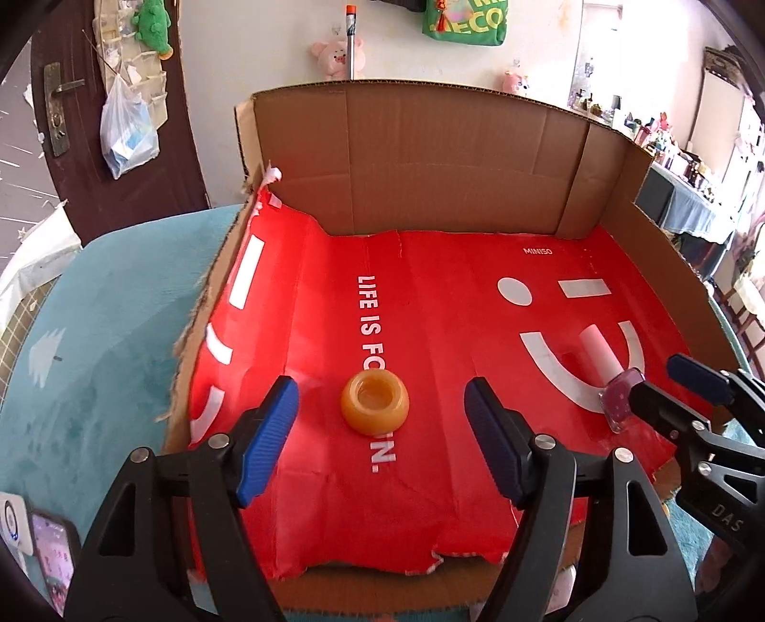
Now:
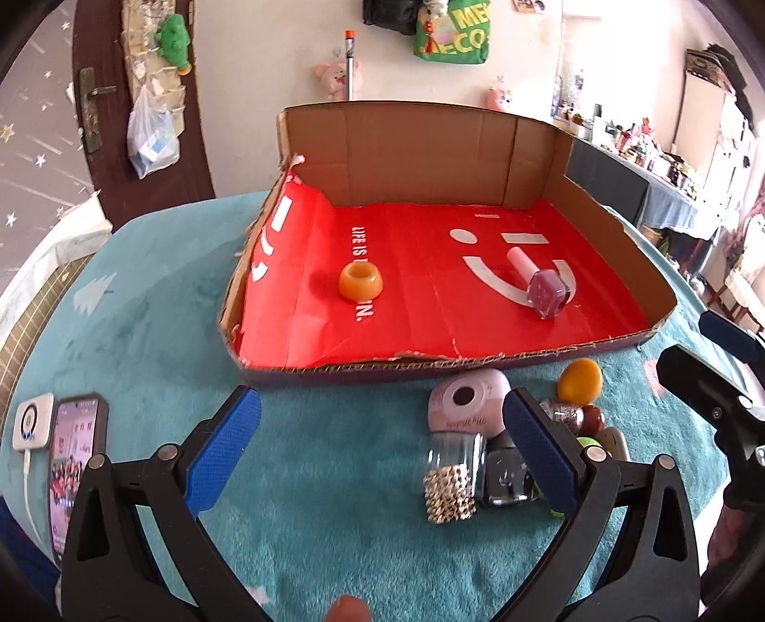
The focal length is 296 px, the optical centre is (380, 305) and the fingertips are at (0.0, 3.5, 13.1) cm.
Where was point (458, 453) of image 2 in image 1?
out of view
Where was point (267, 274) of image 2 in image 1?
[224, 405]
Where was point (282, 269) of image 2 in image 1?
[248, 383]
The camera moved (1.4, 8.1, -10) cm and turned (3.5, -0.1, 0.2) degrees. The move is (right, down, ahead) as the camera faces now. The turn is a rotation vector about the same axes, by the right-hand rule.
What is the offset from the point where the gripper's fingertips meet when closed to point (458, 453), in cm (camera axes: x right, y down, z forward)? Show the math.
Match in image 1: out of view, so can't triangulate
Depth by eye ≈ 13.8 cm
Right of the camera ≈ 4.1 cm
Down from the camera ≈ 7.8 cm
From the fingertips = (right, down, depth) - fingertips = (4.1, 7.8, 13.8) - (0.0, 3.5, 13.1) = (4.1, 4.3, 0.7) cm
Would the fingertips close on that exact spot? no
